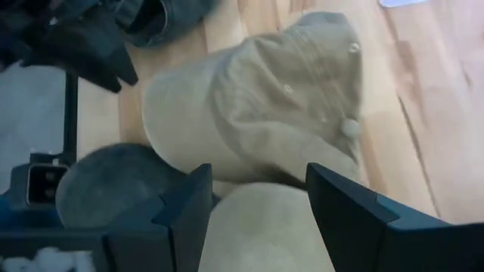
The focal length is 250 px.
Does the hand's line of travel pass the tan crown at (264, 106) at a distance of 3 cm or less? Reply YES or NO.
YES

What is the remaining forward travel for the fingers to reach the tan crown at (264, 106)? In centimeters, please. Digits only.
9.8

